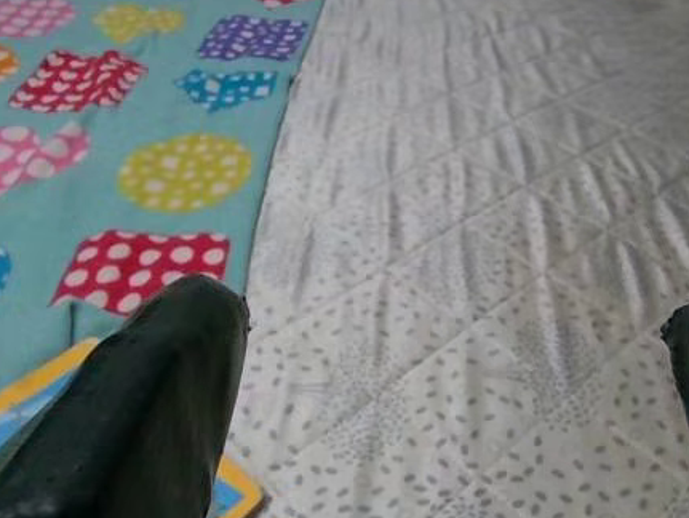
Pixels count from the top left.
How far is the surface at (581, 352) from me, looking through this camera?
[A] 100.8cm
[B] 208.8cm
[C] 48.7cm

[C]

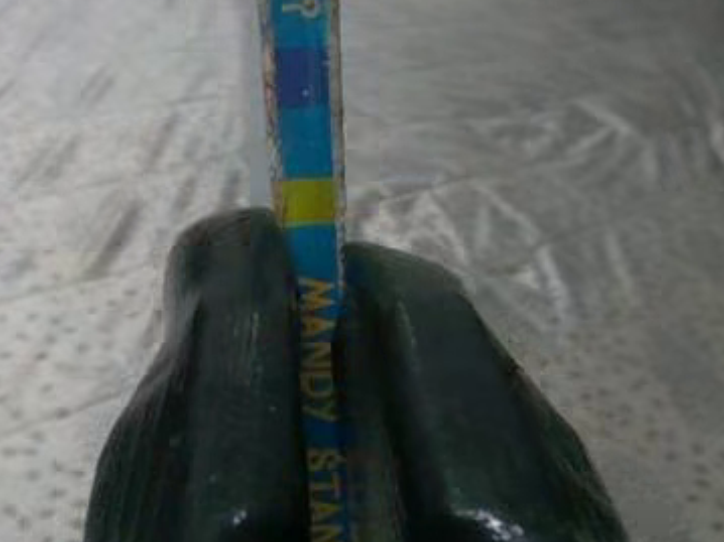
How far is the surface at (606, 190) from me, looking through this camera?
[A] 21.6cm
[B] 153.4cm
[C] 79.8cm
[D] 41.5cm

[C]

